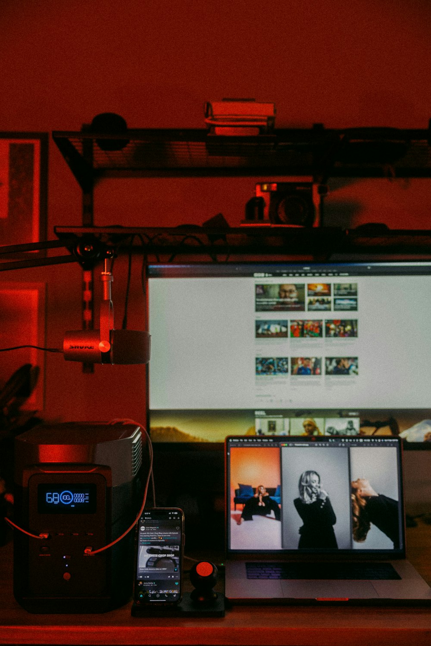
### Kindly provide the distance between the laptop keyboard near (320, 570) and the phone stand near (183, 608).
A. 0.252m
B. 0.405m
A.

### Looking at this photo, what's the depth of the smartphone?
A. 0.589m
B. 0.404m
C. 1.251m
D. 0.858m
D.

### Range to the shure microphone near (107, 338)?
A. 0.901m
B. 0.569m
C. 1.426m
A.

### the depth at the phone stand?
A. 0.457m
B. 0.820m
B.

